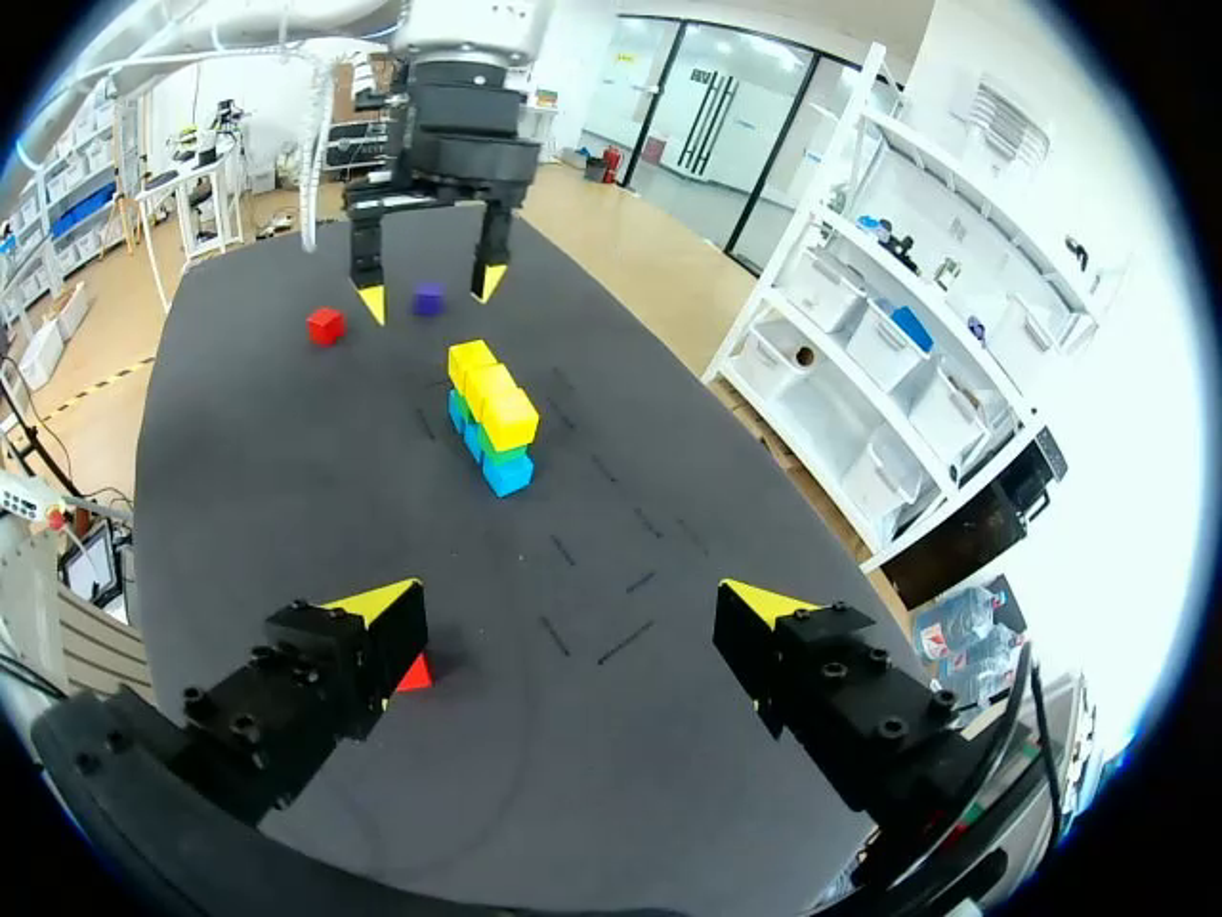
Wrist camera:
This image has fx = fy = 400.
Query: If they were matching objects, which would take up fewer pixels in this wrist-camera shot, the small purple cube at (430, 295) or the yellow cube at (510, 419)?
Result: the small purple cube
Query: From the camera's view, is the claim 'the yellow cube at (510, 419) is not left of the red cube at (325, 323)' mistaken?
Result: no
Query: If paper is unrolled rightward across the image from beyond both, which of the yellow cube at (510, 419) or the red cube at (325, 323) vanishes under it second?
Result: the yellow cube
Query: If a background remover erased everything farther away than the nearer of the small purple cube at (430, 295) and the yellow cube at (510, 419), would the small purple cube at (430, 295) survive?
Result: no
